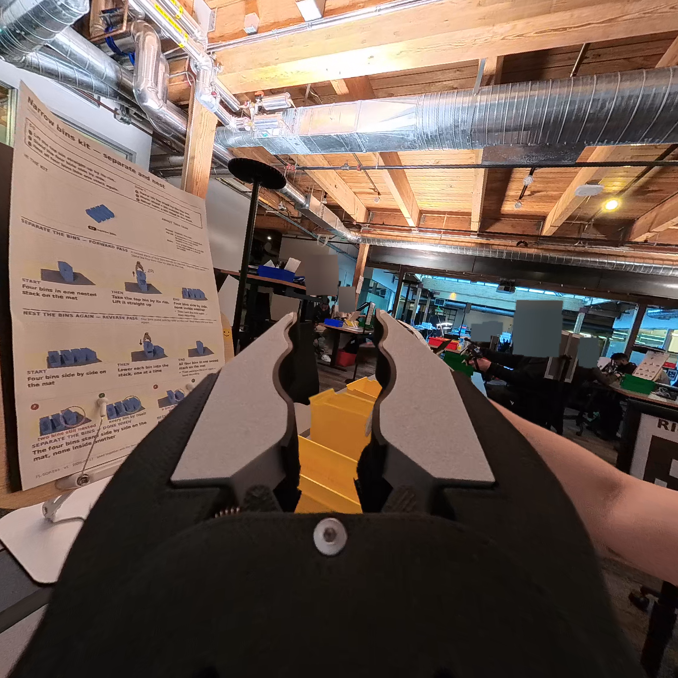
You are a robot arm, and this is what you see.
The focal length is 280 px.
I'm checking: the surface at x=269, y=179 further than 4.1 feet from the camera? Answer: Yep.
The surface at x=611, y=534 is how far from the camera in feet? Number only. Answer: 1.0
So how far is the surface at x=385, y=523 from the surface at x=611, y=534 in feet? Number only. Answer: 1.4
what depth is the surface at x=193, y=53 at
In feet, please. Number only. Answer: 7.4
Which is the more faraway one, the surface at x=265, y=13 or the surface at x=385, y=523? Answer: surface at x=265, y=13
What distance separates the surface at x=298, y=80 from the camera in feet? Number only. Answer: 7.9
